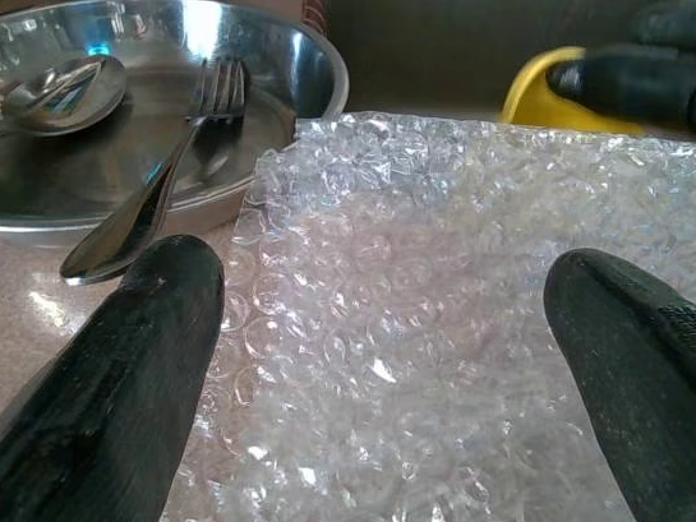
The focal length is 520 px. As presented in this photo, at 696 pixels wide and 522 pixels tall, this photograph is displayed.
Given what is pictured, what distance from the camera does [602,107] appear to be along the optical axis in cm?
21.0

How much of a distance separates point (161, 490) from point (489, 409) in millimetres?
65

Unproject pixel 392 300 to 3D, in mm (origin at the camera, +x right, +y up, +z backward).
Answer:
(10, -9, -121)

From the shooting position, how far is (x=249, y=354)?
11.6 cm

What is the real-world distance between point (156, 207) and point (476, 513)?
0.108m

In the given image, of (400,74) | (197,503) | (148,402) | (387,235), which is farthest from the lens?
(400,74)

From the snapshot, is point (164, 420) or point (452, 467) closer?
point (164, 420)

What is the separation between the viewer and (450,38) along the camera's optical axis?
436 millimetres

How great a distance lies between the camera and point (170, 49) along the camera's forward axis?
0.228 meters

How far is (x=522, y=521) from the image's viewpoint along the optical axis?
95 millimetres

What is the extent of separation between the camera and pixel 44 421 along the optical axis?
0.057 metres

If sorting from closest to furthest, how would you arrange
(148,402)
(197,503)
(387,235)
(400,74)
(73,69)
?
(148,402) < (197,503) < (387,235) < (73,69) < (400,74)

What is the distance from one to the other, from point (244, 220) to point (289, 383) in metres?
0.049

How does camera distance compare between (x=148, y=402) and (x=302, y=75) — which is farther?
(x=302, y=75)

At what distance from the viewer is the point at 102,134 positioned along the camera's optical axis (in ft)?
0.680

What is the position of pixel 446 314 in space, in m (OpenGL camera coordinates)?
(0.023, -0.012, -0.120)

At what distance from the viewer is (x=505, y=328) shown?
0.390 feet

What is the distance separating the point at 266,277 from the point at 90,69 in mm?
150

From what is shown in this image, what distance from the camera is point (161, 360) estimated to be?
0.072 m

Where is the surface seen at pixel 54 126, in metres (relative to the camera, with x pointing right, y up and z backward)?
(-0.112, 0.051, -0.194)

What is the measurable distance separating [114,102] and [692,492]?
225 millimetres

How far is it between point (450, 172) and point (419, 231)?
0.022 meters

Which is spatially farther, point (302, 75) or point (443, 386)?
point (302, 75)
